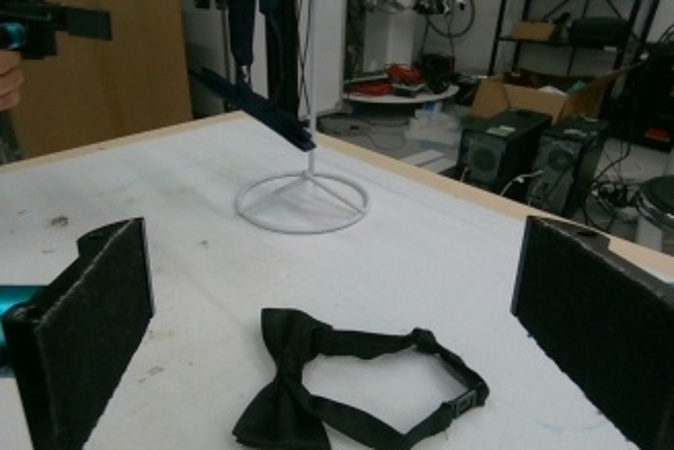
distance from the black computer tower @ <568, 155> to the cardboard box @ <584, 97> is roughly 37.8 inches
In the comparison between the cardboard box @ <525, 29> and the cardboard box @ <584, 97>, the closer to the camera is the cardboard box @ <584, 97>.
